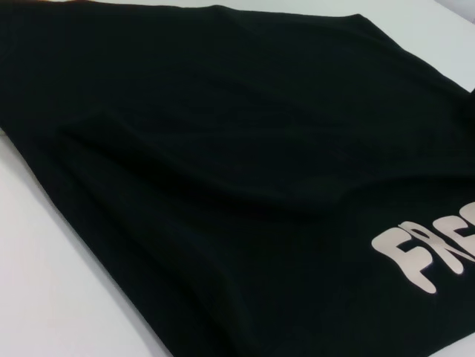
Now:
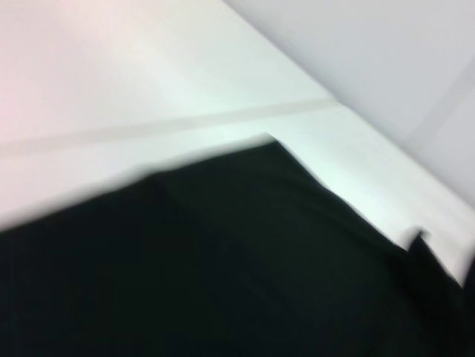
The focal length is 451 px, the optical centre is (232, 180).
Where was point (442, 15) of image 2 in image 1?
out of view
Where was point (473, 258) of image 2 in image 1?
out of view
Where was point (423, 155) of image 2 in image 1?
out of view
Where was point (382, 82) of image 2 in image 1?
out of view
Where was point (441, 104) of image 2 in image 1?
out of view
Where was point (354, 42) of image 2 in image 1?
out of view
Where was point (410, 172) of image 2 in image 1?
out of view
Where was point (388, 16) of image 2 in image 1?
out of view
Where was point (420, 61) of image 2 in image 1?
out of view
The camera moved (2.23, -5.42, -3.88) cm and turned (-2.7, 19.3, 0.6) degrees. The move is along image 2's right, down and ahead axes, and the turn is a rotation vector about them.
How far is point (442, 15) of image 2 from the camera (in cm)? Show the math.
Same point in image 1: out of view, so can't triangulate
Depth by eye ≈ 77.9 cm
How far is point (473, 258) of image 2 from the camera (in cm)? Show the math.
Same point in image 1: out of view, so can't triangulate
Depth by eye ≈ 62.4 cm
